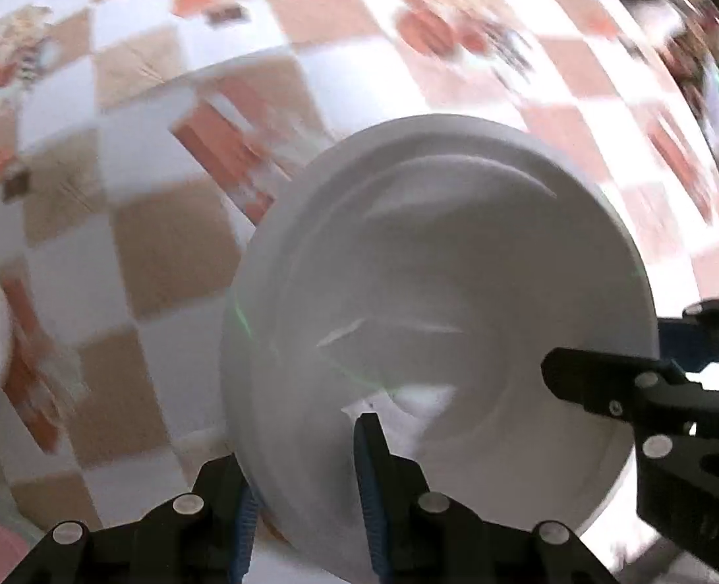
From the viewpoint of this photo, the spot at (203, 169) is 7.8 inches away.
From the viewpoint of this photo, the spot at (477, 357) is 5.4 inches away.
From the viewpoint of this photo, the spot at (43, 56) is 7.7 inches away.
From the viewpoint of this photo, the spot at (462, 246) is 5.1 inches away.
From the viewpoint of this photo, the spot at (54, 227) is 7.1 inches away.
